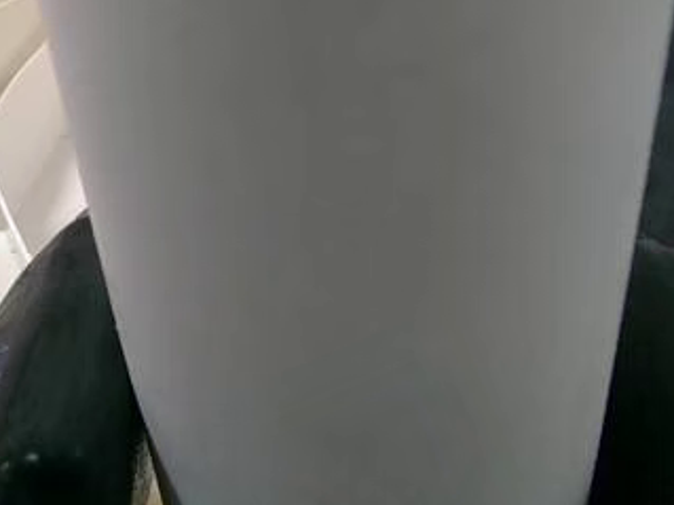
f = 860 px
sensor-to-spot at pixel (167, 468) distance ... 66 millimetres
the spot at pixel (250, 413) depth ... 58 millimetres
the spot at pixel (186, 453) z distance from camera ... 63 millimetres
